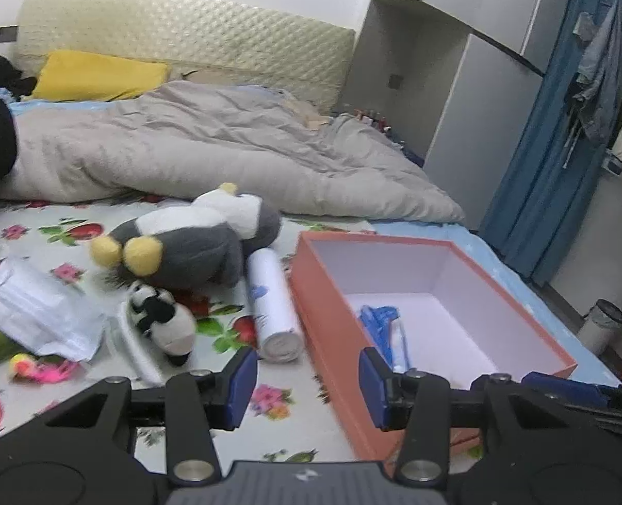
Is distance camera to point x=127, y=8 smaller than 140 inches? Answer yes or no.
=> Yes.
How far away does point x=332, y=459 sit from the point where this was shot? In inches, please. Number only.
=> 14.9
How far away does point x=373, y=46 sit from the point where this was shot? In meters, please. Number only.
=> 2.035
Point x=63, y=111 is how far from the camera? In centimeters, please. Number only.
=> 105.7
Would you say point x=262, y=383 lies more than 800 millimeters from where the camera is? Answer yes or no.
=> No.
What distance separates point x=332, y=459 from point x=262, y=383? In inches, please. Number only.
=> 5.2
